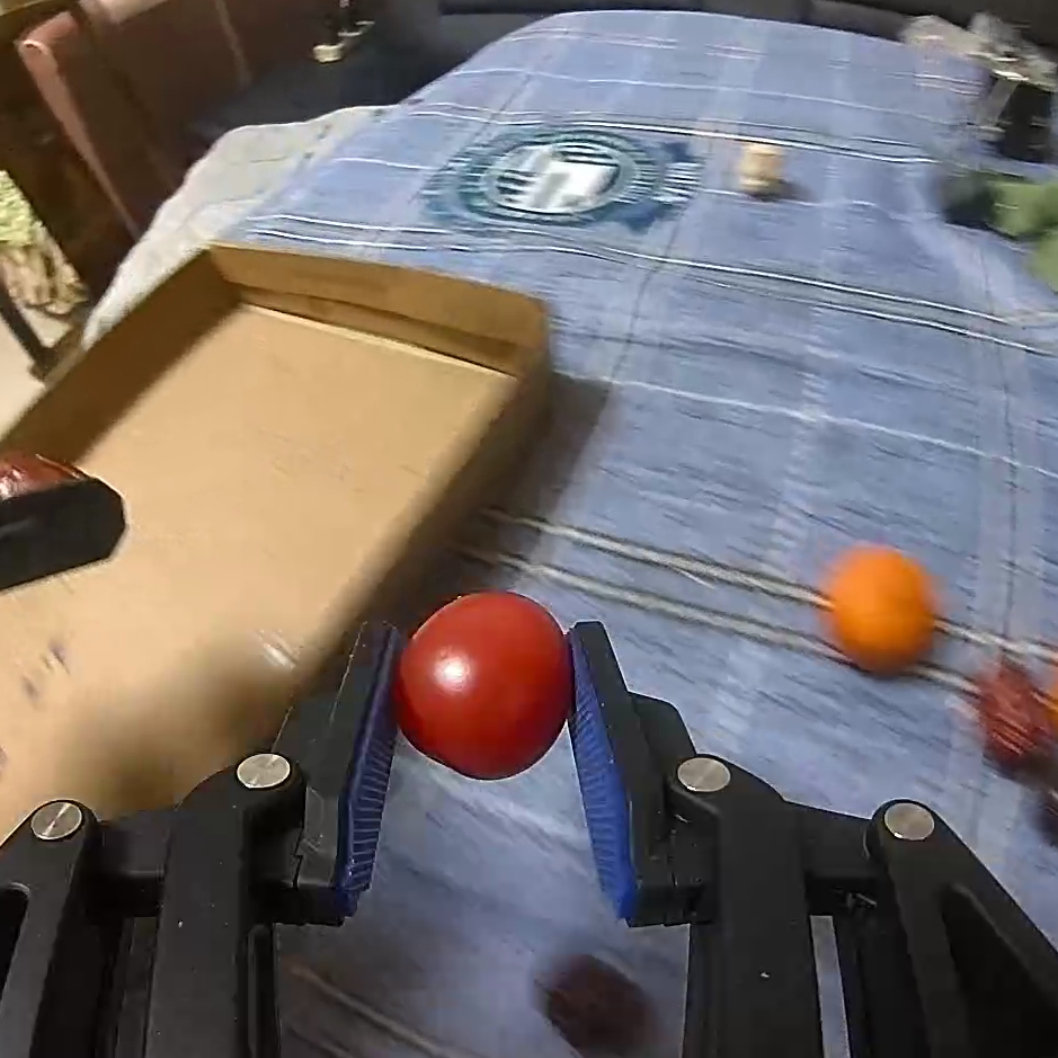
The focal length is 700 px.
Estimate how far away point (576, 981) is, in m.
0.129
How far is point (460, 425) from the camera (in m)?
0.251
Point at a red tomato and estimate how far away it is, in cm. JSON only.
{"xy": [482, 694], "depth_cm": 9.8}
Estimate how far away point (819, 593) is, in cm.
18.1
